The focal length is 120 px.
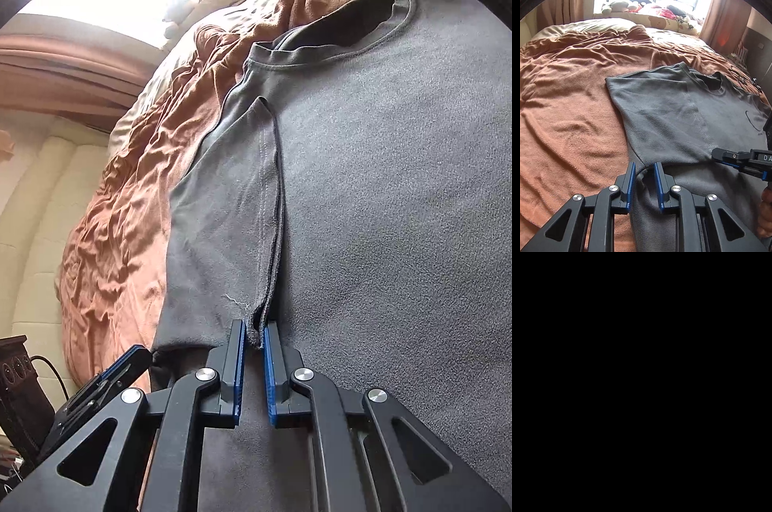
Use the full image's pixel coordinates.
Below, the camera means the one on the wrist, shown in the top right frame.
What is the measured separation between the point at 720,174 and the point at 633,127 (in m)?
0.158

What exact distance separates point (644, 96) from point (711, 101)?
177mm

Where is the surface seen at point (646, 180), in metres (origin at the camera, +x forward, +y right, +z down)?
(0.139, 0.001, 0.068)

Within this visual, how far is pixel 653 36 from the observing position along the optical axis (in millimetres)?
589

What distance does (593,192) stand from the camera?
0.117m

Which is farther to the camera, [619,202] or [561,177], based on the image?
[561,177]

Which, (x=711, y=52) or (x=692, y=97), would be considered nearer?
(x=692, y=97)

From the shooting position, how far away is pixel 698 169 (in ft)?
0.500

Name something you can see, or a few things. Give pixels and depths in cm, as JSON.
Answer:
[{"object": "grey T-shirt", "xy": [681, 124], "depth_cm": 20.3}, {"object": "rumpled orange-brown blanket", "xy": [555, 107], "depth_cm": 19.2}]

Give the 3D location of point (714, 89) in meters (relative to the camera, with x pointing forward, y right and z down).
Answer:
(0.321, 0.220, -0.121)

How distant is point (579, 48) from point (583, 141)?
330mm

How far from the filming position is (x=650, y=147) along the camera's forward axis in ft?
0.521

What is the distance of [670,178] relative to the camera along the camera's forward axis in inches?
3.57

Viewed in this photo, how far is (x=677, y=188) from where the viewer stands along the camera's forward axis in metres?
0.075

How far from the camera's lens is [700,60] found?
14.49 inches

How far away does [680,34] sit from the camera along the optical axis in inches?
34.94

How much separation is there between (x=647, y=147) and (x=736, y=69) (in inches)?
30.36

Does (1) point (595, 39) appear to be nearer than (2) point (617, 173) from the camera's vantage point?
No
